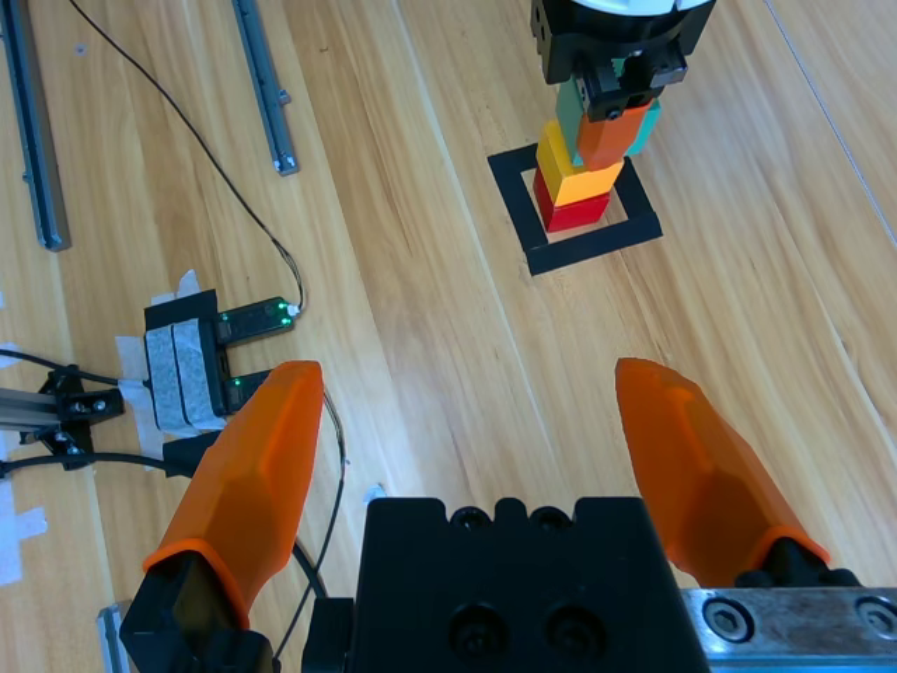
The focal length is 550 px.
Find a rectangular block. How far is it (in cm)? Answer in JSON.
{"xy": [571, 182], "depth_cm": 34.0}
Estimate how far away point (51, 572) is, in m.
0.377
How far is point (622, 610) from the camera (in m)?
0.066
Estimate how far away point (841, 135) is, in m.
0.412
